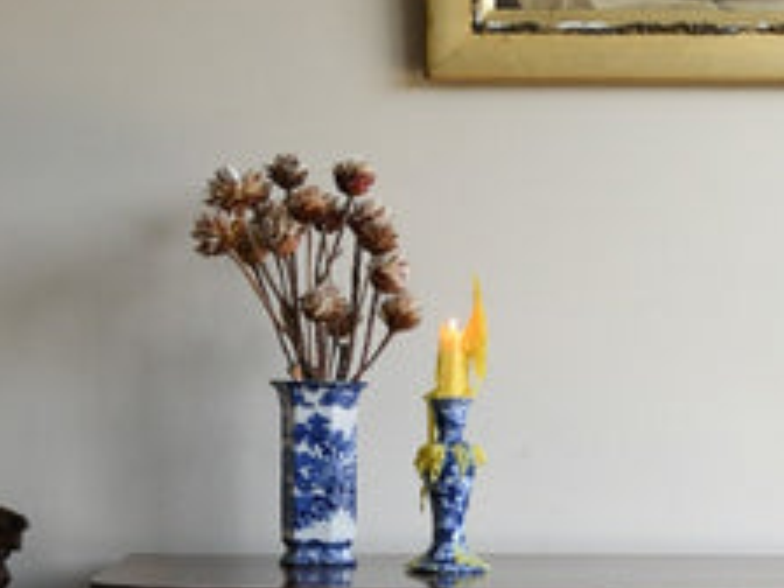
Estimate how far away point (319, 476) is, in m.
2.420
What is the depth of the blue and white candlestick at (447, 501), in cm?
238.9
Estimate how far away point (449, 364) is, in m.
2.391
